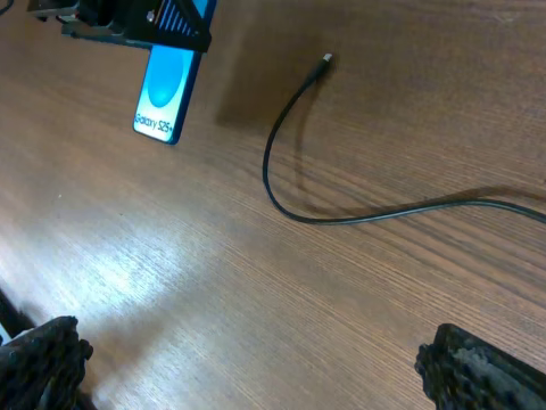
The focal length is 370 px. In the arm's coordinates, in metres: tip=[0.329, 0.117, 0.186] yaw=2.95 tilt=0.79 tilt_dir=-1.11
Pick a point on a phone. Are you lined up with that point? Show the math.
Phone: pixel (174, 63)
Spot straight below the gripper: (405, 293)
Offset right in the picture ≈ -0.163 m
Offset up in the picture ≈ 0.190 m
Picture right, in the arm's axes = (cos(yaw), sin(yaw)) = (cos(2.95), sin(2.95)) = (-0.982, 0.190)
Picture up, in the arm's axes = (-sin(yaw), cos(yaw)) = (-0.190, -0.982)
Move = offset right × picture right + offset up × picture up = -0.163 × (-0.982, 0.190) + 0.190 × (-0.190, -0.982) = (0.124, -0.218) m
Target = tip + move = (0.329, 0.117) + (0.124, -0.218) = (0.453, -0.101) m
Length of the move = √(0.124² + (-0.218)²) = 0.251 m
Lined up (within 0.02 m)? 0.251 ≥ 0.02, so no
